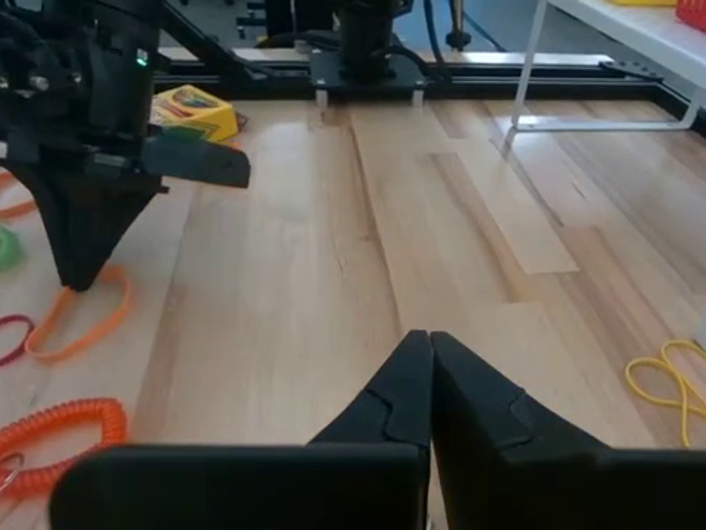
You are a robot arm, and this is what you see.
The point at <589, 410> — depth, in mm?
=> Around 236 mm
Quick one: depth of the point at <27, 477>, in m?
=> Around 0.207 m
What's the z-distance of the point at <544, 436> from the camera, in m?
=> Around 0.059 m
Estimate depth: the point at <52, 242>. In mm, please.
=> Around 280 mm
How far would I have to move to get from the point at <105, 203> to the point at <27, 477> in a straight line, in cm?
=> Around 14.3 cm
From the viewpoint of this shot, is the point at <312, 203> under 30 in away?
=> Yep
